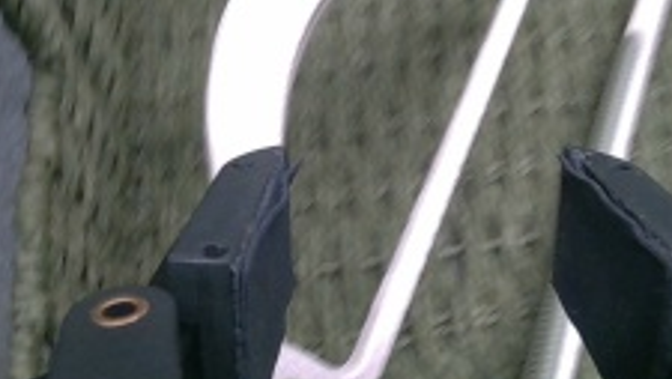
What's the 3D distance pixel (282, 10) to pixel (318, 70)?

88 mm

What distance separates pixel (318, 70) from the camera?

230 mm

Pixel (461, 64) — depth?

230 mm

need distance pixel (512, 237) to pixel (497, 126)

40 mm

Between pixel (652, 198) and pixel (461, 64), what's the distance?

152 mm

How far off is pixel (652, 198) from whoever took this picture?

85 mm

